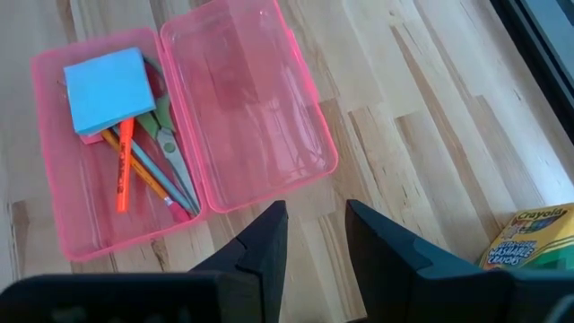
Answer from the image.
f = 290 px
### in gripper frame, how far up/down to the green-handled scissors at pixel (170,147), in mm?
down 34 mm

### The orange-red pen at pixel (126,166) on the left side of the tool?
yes

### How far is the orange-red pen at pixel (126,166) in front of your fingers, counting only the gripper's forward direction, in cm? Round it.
16 cm

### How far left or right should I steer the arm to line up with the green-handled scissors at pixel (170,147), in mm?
left 133 mm

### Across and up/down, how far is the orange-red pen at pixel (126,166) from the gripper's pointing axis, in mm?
left 171 mm and down 47 mm

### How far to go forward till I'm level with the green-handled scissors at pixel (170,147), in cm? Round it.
19 cm

